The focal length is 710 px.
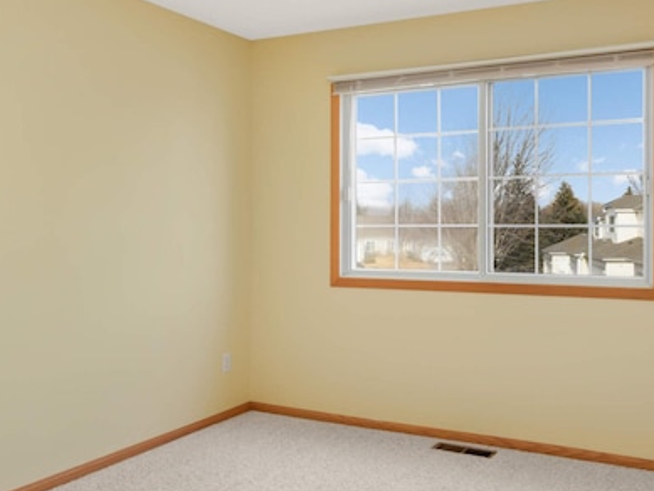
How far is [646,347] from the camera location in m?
3.46

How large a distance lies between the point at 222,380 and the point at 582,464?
2.17 metres

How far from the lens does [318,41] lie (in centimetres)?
441

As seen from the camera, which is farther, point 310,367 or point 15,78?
point 310,367

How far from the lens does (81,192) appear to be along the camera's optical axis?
3516mm

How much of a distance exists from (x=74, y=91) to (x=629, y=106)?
9.13 ft

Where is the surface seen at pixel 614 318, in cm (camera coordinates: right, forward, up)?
(147, 354, -37)

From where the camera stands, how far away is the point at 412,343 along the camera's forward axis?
13.6 ft

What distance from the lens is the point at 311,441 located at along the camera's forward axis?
4.00 m

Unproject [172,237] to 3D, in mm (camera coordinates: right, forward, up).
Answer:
(-876, 4076, 45)

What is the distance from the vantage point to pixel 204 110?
4266mm

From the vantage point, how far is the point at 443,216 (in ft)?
13.6

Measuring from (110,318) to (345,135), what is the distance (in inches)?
69.0

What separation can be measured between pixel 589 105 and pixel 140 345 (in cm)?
272

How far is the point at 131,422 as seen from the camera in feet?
12.6

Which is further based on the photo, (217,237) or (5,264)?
(217,237)

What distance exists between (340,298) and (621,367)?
1671 mm

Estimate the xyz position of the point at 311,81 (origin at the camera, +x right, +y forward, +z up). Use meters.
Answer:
(-0.09, 4.43, 1.03)

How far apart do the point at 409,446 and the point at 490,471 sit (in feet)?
1.79

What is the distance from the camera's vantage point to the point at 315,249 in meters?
4.45
